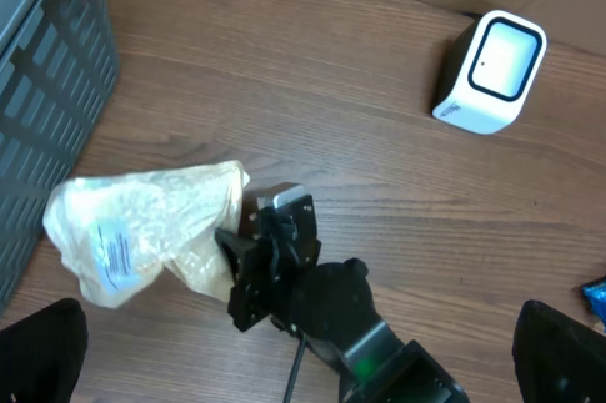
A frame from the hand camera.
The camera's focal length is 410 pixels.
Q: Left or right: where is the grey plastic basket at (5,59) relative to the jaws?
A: left
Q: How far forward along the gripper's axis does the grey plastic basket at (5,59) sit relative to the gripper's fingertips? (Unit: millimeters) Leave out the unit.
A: 127
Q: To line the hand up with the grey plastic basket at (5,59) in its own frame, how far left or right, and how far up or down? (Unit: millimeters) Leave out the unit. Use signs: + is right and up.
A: (-138, 39)
